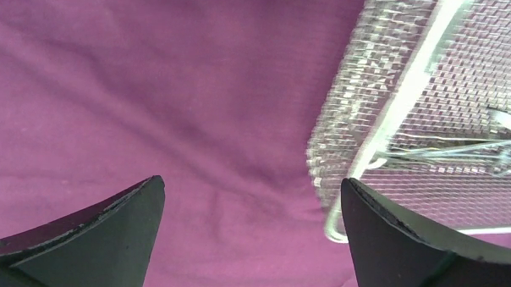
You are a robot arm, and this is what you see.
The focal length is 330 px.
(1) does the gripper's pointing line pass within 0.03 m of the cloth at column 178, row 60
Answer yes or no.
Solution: no
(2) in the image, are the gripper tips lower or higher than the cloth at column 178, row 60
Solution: The gripper tips are lower in the image.
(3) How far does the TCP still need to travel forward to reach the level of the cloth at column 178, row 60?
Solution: Still 2.9 in.
